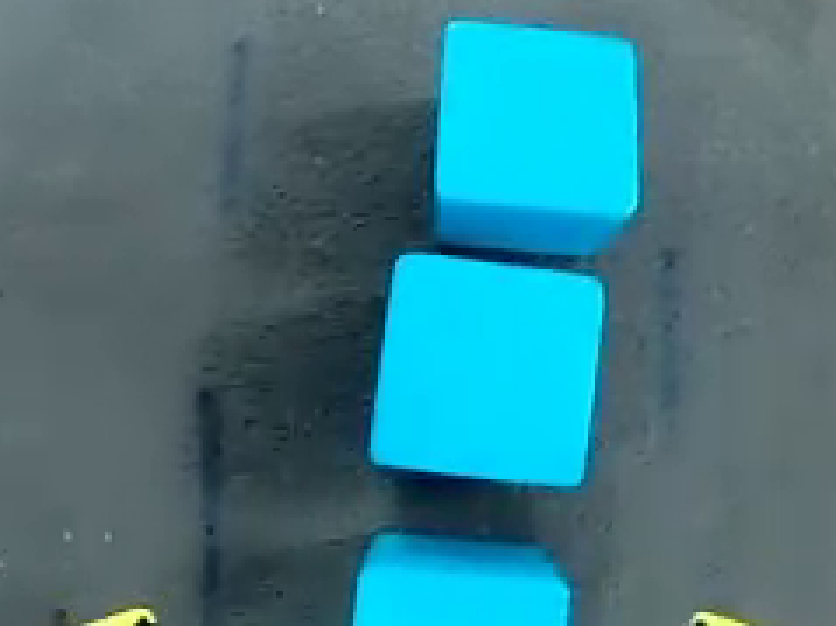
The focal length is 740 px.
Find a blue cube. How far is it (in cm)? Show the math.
Position in the image: (536, 173)
Endpoints: (437, 133), (640, 146)
Size in the image = sqrt((640 - 437)^2 + (146 - 133)^2) = 203 px
True size ≈ 3.0 cm
Distance from the camera = focal length * true size / size in the image = 740 * 3.0 / 203 = 10.9 cm
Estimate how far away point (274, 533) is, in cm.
12.9
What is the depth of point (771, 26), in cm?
13.6
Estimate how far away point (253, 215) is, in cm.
13.5
